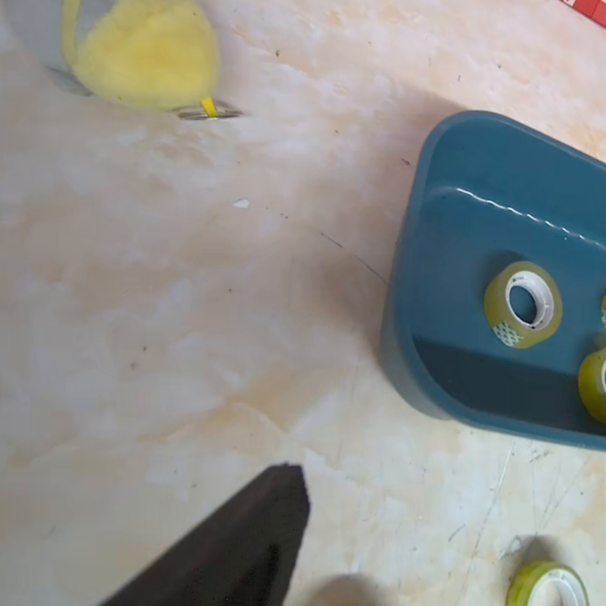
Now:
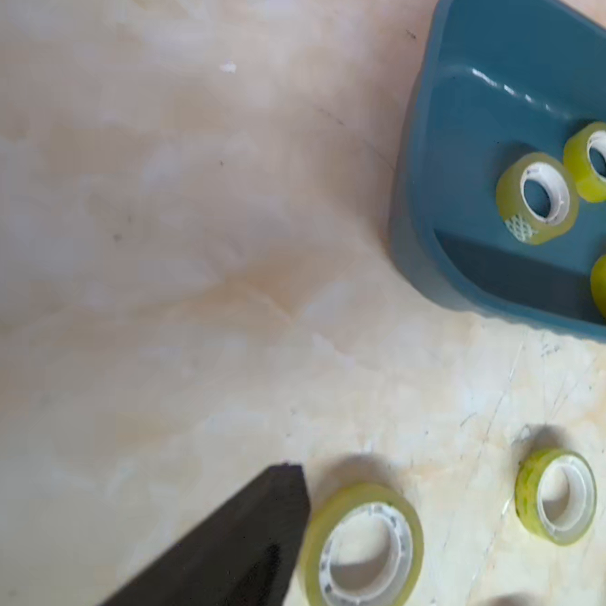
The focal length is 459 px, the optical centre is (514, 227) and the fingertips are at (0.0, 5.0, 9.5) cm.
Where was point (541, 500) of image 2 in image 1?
out of view
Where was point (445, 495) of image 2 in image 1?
out of view
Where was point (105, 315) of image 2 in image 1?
[115, 441]
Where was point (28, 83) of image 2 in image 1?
[68, 232]
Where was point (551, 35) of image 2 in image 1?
[529, 157]
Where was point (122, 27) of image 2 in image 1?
[152, 177]
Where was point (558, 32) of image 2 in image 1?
[535, 155]
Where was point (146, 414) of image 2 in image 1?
[143, 540]
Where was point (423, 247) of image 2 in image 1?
[407, 362]
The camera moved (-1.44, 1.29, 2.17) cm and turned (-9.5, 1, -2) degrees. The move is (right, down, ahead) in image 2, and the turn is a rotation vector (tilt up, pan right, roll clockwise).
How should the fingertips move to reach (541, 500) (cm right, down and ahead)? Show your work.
Match in image 1: out of view, so can't triangulate
Depth ≈ 22.2 cm
Right of the camera ≈ 1.3 cm
Down from the camera ≈ 12.4 cm
From the fingertips = (right, down, depth) − fingertips = (1.3, 12.4, 22.2) − (0.0, 5.0, 9.5) = (1.3, 7.4, 12.7) cm
Would closing now pinch that exact spot? no
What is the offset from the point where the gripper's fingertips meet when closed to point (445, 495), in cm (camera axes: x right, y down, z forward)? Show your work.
Match in image 1: out of view, so can't triangulate
Depth ≈ 21.5 cm
Right of the camera ≈ -3.2 cm
Down from the camera ≈ 11.8 cm
From the fingertips = (right, down, depth) − fingertips = (-3.2, 11.8, 21.5) − (0.0, 5.0, 9.5) = (-3.2, 6.8, 12.0) cm
Would closing now pinch that exact spot? no
